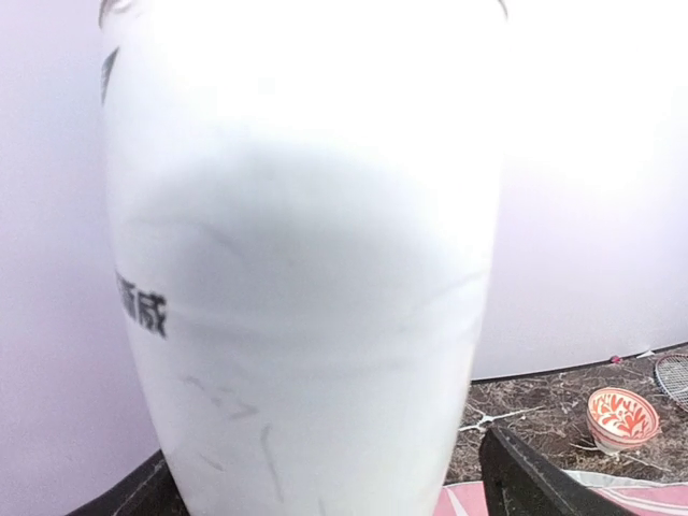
Question: Depth of the point at [579, 287] from the viewer (millimetres)? Just the number.
Answer: 550

Question: From the viewpoint of this shot, is the point at [633, 221] under 1000 mm away? (Y/N)
Answer: Y

Question: Estimate the distance from the camera to the point at [536, 180]. I need it in millimetres. Just the number.
Answer: 497

Question: Say the depth of the point at [614, 244]. I need it in millimetres. Just the number.
Answer: 530

